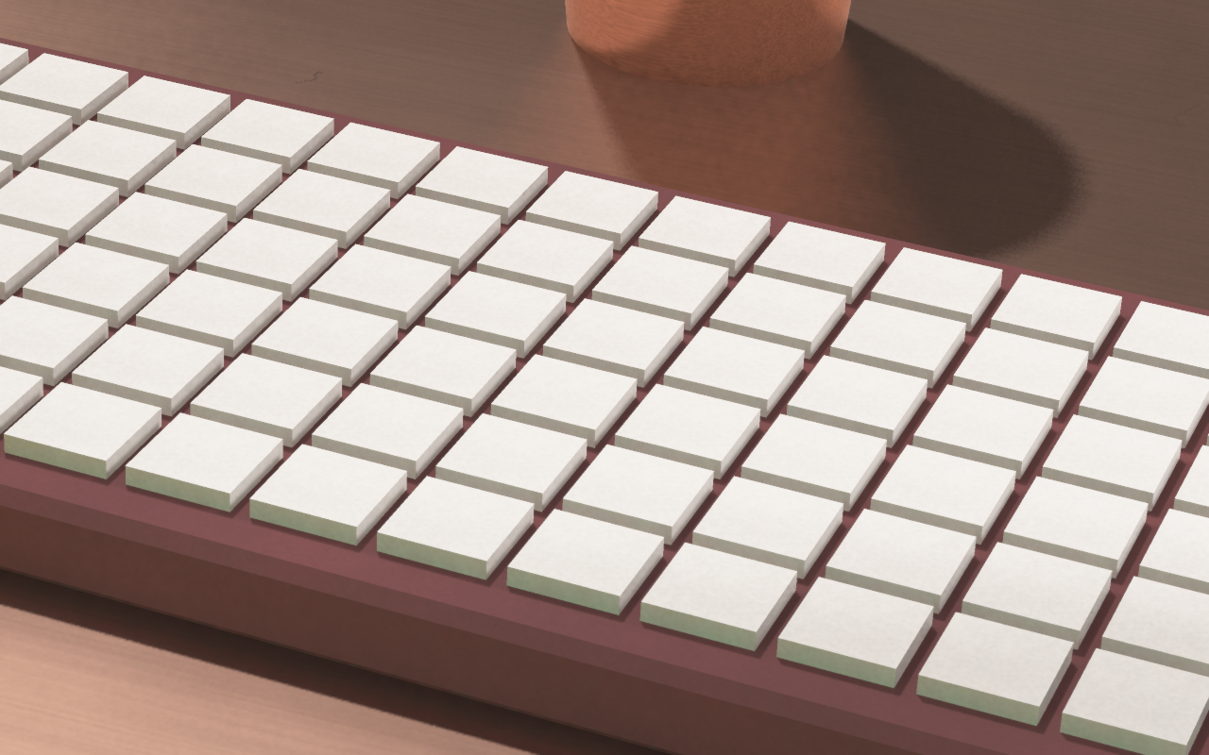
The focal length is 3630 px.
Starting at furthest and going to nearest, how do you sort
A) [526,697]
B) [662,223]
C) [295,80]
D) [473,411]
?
[295,80], [662,223], [473,411], [526,697]

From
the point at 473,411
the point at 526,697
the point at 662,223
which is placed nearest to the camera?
the point at 526,697

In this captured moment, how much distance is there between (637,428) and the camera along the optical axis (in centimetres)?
51.2

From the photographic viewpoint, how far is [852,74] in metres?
0.658

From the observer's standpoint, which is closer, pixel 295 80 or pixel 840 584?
pixel 840 584

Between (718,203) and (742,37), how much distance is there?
7.3 cm

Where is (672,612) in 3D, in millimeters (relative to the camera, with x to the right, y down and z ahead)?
(9, 31, 472)

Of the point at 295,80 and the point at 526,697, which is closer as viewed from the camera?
the point at 526,697

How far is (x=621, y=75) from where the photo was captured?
65.3 centimetres

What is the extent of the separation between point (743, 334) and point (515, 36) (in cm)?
14.2

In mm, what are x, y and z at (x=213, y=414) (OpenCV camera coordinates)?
(-55, 5, 511)

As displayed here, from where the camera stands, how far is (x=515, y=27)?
0.669 m

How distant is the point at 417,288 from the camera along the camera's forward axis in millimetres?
544

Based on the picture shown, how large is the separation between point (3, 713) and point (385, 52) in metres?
0.213

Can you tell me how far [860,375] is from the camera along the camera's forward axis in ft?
1.732

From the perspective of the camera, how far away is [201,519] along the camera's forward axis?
49.1cm

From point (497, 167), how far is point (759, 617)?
13.2 cm

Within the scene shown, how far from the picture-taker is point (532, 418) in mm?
514

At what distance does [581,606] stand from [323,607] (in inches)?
1.36

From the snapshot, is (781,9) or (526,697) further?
(781,9)

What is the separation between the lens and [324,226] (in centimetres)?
56.0

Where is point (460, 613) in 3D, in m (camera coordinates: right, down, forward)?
(-0.019, 0.031, 0.475)
